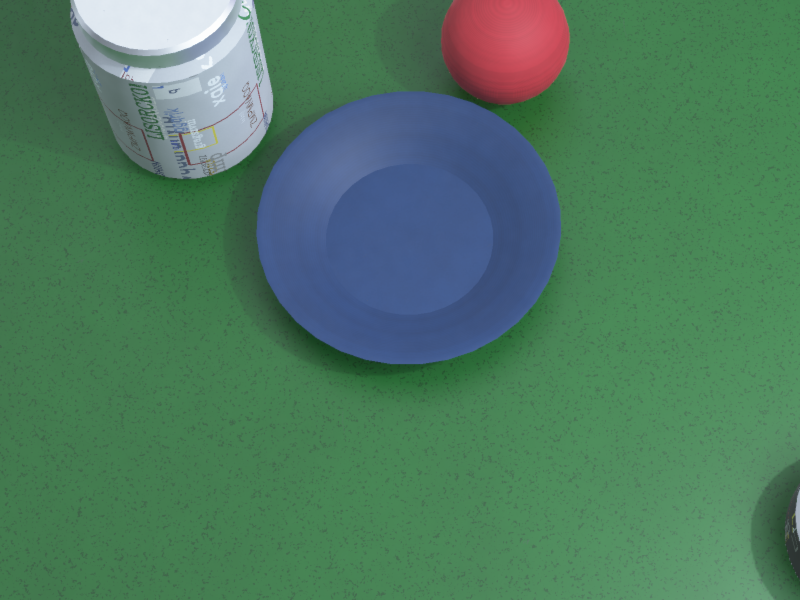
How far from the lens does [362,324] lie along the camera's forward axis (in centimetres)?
79.2

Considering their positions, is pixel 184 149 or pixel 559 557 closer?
pixel 559 557

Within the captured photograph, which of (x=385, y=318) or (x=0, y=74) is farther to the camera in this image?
(x=0, y=74)

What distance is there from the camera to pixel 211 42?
74.1 centimetres

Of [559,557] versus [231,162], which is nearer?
[559,557]

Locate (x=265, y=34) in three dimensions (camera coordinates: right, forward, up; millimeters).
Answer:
(-74, 875, 146)

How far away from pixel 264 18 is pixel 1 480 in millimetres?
289

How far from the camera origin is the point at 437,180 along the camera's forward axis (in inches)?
32.69

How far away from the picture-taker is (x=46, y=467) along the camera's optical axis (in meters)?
0.779

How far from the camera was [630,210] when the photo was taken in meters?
0.824

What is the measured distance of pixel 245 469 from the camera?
0.775 metres

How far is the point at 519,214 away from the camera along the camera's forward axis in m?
0.812

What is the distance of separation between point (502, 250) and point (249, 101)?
0.148 m

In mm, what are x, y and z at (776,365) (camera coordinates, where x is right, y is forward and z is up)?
(186, 787, -32)

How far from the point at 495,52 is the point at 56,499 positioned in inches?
12.14

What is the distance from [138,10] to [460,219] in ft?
0.643

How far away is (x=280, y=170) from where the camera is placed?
81.7 cm
